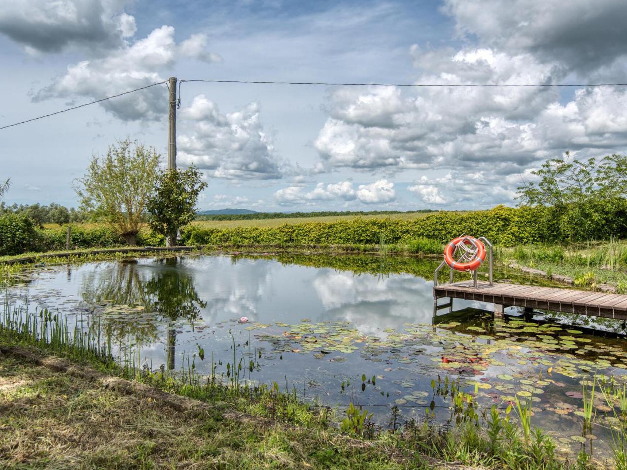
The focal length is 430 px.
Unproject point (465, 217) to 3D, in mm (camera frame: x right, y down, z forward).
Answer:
(6042, -677, 16724)

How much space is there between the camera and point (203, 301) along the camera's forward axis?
7.55m

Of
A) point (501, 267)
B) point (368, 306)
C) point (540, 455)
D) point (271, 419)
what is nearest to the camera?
point (540, 455)

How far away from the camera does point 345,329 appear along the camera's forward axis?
567 centimetres

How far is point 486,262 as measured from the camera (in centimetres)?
1278

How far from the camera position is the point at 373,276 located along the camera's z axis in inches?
428

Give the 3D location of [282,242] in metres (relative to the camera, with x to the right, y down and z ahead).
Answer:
(-1.37, 0.36, 19.48)

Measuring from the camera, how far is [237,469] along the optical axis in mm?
2120

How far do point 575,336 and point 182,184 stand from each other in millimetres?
14778

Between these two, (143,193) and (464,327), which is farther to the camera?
(143,193)

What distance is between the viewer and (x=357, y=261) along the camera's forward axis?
14779 millimetres

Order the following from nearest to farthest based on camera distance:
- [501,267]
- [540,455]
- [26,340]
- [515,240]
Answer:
[540,455] < [26,340] < [501,267] < [515,240]

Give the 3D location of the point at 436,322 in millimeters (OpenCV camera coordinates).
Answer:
(1793, 1283, 6193)

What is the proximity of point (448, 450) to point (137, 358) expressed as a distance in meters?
3.27

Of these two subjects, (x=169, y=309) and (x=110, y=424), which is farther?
(x=169, y=309)

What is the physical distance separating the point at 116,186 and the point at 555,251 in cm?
1566

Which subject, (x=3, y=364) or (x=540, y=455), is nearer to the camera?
(x=540, y=455)

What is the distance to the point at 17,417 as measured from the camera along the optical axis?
269cm

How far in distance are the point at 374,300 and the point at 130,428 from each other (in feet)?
18.7

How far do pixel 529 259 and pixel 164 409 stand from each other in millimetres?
12373

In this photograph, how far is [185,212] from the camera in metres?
17.1

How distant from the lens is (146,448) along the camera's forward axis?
2.31 metres

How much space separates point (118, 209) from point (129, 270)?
662cm
